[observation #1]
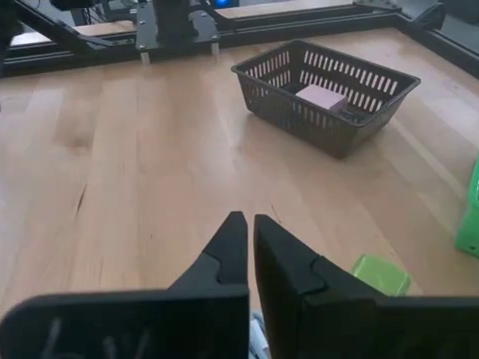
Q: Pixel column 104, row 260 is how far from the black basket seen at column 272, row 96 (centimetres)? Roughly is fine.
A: 21 centimeters
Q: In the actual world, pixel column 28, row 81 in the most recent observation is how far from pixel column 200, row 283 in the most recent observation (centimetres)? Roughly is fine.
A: Best guess: 51 centimeters.
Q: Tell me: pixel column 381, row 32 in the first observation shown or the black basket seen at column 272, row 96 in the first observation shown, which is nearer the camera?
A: The black basket seen at column 272, row 96 in the first observation shown is the nearer one.
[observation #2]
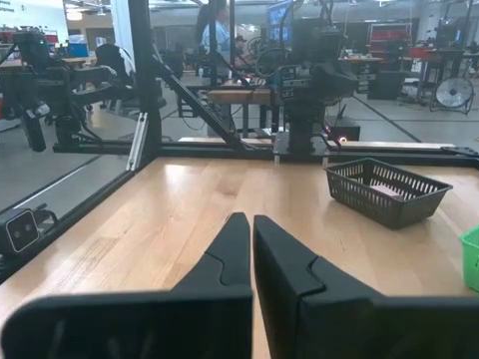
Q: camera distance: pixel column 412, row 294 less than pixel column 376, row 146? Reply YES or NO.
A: YES
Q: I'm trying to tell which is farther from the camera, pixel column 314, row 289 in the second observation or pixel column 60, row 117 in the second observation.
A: Pixel column 60, row 117 in the second observation is further away.
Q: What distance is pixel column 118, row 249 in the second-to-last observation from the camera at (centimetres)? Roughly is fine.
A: I'd estimate 25 centimeters.
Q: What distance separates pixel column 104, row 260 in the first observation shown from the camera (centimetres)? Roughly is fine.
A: About 24 centimeters.
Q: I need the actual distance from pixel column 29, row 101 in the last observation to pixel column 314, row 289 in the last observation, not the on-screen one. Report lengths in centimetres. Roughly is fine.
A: Roughly 76 centimeters.
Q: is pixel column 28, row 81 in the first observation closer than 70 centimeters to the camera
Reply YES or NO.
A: YES
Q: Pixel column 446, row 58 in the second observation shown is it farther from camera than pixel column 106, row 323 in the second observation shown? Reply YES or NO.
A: YES
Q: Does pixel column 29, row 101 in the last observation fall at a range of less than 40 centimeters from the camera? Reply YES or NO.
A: NO
